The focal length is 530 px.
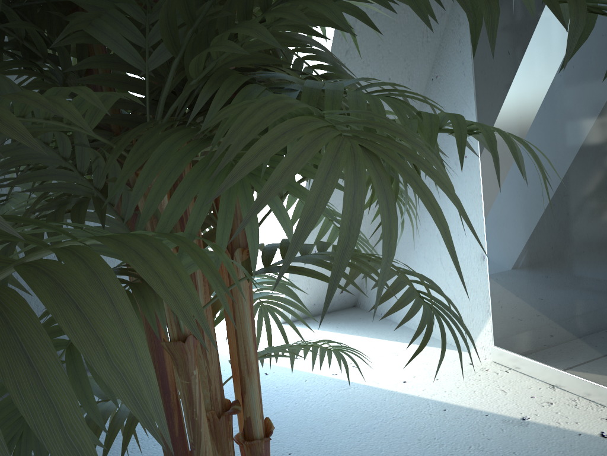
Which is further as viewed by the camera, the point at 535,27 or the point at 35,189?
the point at 535,27

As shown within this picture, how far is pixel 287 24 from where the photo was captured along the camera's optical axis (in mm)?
425

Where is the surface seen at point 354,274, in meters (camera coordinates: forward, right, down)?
(0.69, 0.07, 0.06)

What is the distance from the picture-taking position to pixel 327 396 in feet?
5.76

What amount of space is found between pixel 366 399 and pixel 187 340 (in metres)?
1.32

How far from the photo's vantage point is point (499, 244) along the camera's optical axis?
178 cm

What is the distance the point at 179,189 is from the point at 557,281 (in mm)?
1496

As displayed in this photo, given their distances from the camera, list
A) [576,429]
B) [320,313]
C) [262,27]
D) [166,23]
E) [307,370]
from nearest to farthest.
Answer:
[262,27] → [166,23] → [576,429] → [307,370] → [320,313]

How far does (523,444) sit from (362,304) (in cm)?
143

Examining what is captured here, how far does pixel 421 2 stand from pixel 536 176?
144cm

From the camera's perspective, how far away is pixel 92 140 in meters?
0.53

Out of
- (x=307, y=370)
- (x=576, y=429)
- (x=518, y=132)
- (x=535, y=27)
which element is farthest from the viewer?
(x=307, y=370)

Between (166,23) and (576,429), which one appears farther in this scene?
(576,429)

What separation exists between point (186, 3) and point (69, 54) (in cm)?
17

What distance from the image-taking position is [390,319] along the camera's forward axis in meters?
2.51

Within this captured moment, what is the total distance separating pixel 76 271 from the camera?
0.76 ft

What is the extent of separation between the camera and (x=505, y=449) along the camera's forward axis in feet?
4.39

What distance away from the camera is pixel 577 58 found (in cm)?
141

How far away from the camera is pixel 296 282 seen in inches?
97.7

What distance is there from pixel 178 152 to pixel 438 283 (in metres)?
1.87

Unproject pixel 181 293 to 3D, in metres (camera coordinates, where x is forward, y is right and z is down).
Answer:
(0.23, -0.05, 0.03)

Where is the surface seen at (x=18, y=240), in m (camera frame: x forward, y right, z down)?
(0.25, -0.14, 0.01)

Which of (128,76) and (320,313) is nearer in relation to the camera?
(128,76)
